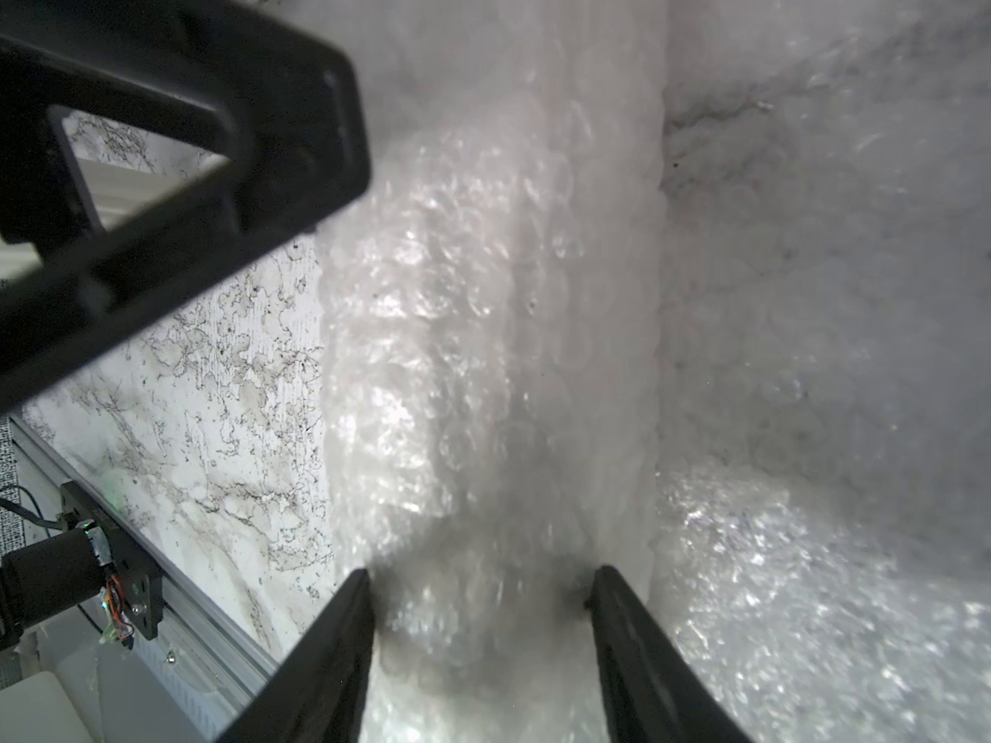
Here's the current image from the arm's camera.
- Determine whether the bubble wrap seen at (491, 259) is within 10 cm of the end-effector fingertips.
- yes
